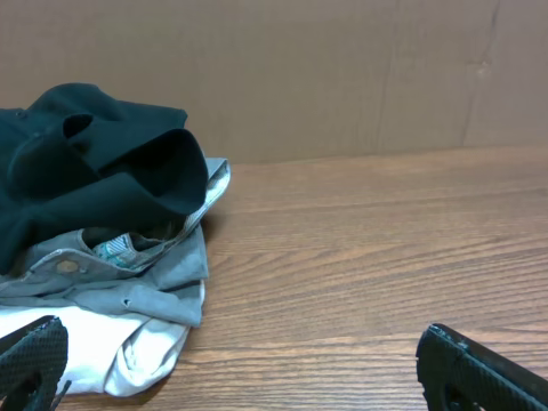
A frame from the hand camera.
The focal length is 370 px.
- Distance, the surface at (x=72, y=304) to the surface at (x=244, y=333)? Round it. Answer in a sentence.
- I'd say 0.14 m.
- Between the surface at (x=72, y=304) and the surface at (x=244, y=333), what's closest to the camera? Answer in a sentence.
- The surface at (x=72, y=304) is closer.
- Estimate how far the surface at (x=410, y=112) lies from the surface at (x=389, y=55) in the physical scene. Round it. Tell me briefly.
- Somewhere around 0.10 m.
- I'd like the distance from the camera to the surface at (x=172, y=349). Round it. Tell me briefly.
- About 0.28 m.
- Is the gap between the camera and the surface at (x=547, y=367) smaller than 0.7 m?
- Yes.
